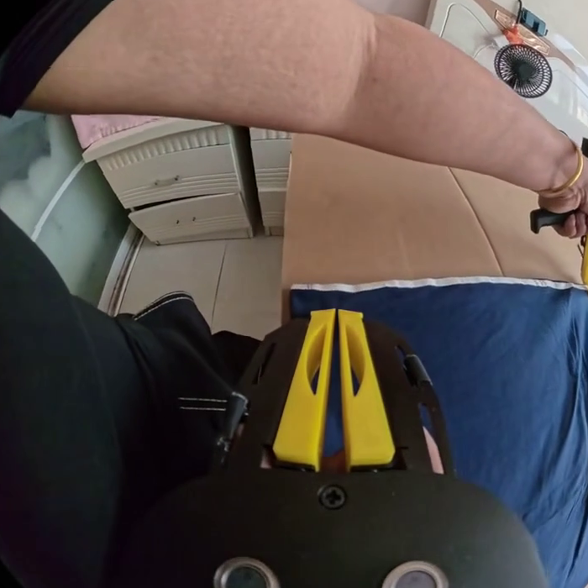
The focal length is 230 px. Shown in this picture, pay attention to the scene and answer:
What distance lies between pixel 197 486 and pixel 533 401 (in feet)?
1.304

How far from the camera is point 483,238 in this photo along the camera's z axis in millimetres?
325

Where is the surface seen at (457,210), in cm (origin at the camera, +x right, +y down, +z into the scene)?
(29.6, -16.5, 35.6)

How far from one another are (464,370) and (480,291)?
0.408 ft

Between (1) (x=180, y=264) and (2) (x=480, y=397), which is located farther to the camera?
(1) (x=180, y=264)

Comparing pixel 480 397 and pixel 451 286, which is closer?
pixel 480 397

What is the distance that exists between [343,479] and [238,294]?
4.134 feet

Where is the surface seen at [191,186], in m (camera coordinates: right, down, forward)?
(-0.517, -0.529, 1.059)

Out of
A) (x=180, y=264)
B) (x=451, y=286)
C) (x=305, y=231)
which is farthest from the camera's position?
(x=180, y=264)

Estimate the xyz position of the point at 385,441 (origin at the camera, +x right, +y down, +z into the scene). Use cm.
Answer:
(2.5, 4.2, 5.5)

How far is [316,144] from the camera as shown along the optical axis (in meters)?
0.463

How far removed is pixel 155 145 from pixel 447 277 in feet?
3.973

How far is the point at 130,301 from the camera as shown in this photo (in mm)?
1317

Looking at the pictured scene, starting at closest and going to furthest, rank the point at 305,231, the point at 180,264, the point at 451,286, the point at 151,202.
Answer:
1. the point at 451,286
2. the point at 305,231
3. the point at 151,202
4. the point at 180,264

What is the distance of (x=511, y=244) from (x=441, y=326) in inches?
11.00

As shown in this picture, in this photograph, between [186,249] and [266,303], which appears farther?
[186,249]

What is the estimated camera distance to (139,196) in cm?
109.7

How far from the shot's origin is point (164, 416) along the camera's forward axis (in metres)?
0.213

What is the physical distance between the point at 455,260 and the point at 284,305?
0.873 feet

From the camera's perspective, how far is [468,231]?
1.088 feet

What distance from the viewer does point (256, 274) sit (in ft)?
4.292

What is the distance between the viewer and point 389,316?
0.263 metres

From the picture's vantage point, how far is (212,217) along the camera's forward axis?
1251 millimetres
